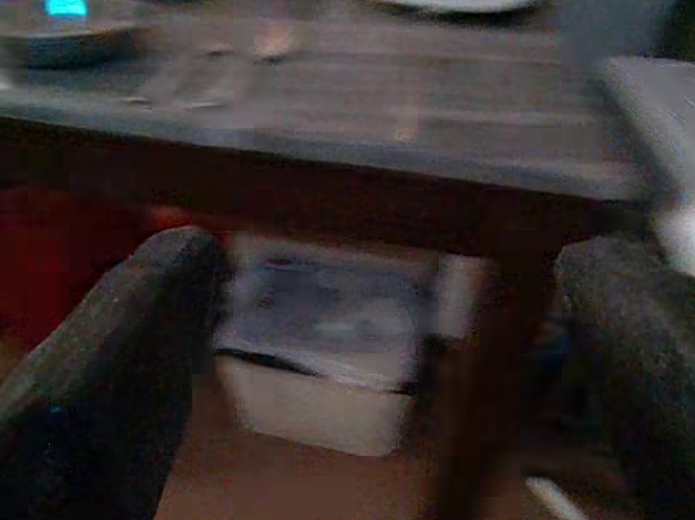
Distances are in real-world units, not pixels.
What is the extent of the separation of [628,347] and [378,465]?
93.3 centimetres

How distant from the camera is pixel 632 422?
75 millimetres

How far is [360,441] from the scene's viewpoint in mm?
921

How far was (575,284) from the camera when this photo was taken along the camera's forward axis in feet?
0.30

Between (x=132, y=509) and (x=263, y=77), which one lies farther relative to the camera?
(x=263, y=77)

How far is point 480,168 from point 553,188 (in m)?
0.05

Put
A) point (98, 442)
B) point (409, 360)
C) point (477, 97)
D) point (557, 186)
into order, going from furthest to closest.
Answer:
point (409, 360)
point (477, 97)
point (557, 186)
point (98, 442)

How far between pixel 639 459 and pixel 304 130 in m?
0.29

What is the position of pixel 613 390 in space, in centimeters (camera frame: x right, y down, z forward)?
(4.1, 2.0, 7.9)

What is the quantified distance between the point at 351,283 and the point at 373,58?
50.4cm

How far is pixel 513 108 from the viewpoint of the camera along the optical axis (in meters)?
0.38

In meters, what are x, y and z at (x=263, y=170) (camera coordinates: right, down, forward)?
(-0.058, -0.062, 0.357)

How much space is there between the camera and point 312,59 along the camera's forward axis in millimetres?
462

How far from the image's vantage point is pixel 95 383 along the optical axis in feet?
0.20

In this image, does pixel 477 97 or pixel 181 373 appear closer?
pixel 181 373

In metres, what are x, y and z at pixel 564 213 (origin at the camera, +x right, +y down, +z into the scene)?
(0.141, -0.031, 0.333)

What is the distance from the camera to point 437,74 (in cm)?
44.1

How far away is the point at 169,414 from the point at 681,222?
370 mm

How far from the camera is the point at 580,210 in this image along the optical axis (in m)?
0.33

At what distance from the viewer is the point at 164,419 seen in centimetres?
7.4

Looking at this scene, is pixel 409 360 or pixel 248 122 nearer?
pixel 248 122

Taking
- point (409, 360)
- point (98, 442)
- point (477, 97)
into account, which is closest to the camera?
point (98, 442)

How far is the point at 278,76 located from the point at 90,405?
0.39 m
